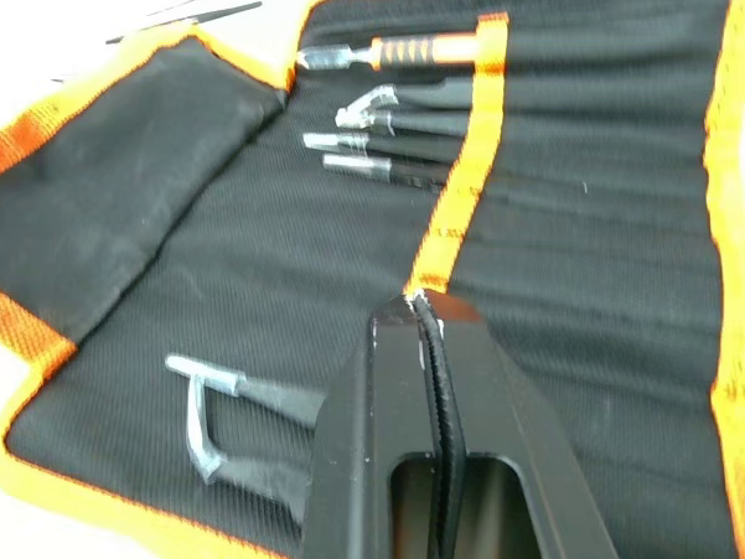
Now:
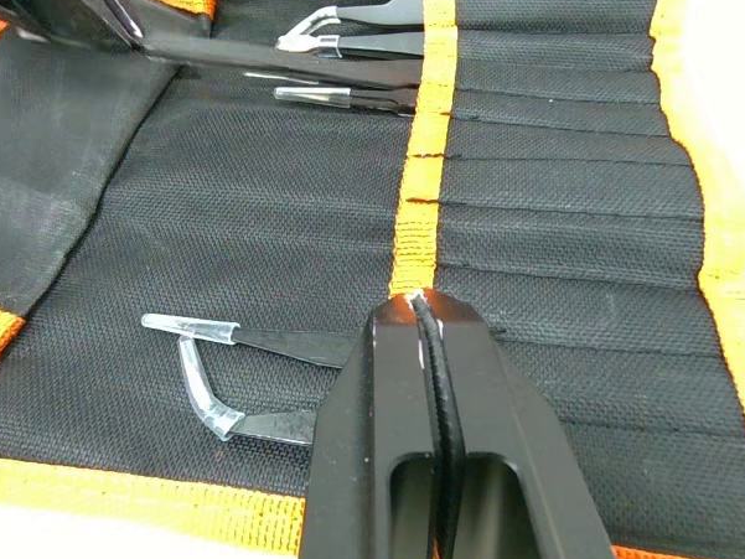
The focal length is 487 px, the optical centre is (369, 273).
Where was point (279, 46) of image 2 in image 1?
[337, 118]
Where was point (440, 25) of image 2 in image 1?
[487, 109]
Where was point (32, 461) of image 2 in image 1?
[50, 470]
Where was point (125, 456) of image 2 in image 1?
[120, 479]
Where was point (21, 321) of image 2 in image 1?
[73, 347]
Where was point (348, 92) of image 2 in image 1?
[389, 167]
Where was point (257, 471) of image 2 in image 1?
[226, 515]
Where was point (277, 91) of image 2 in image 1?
[325, 160]
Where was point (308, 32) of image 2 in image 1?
[367, 108]
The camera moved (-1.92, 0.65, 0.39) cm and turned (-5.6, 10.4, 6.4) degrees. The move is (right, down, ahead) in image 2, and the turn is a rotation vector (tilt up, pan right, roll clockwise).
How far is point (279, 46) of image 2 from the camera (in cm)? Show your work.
Match in image 1: (337, 118)
Lens distortion: small
With the camera's turn undone = (337, 118) rotated by (5.6, -10.4, -6.4) degrees = (222, 68)
Parallax in x = 222 - 279 = -57 px
Pixels from centre = 222 - 369 = -147 px
Depth = (focal length * move right - pixels from centre * move ahead) / parallax = (487 * (-1.92) - (-147) * 0.39) / (-57) = (-935.04 - (-57.33)) / (-57) = -877.71 / (-57) = 15.4 cm
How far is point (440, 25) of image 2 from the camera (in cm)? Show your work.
Match in image 1: (487, 109)
Lens distortion: small
With the camera's turn undone = (487, 109) rotated by (5.6, -10.4, -6.4) degrees = (378, 51)
Parallax in x = 378 - 440 = -62 px
Pixels from centre = 378 - 369 = 9 px
Depth = (focal length * move right - pixels from centre * move ahead) / parallax = (487 * (-1.92) - 9 * 0.39) / (-62) = (-935.04 - 3.51) / (-62) = -938.55 / (-62) = 15.1 cm
